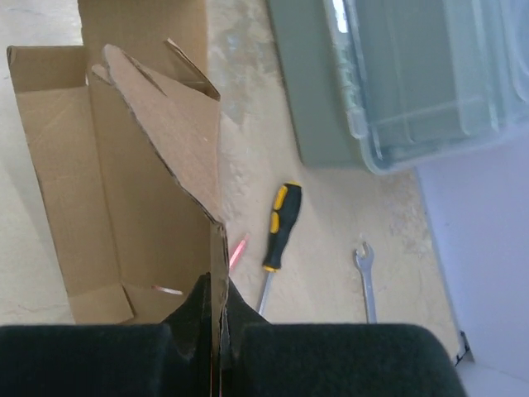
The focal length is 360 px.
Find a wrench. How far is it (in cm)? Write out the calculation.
Position in the image: (363, 260)
Edge pixels: (363, 242), (366, 315)
Apparent size = sqrt((366 - 363)^2 + (315 - 242)^2) = 73 px
Real size: about 10.0 cm
Depth = focal length * real size / apparent size = 360 * 10.0 / 73 = 49.3 cm
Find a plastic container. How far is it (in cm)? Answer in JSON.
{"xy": [448, 65], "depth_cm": 26.4}
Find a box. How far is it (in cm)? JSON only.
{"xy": [119, 116], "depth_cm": 23.9}
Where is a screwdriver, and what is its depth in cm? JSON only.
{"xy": [287, 202], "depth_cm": 39.6}
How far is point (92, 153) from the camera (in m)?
0.259
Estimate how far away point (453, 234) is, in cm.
57.3
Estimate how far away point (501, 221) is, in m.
0.509
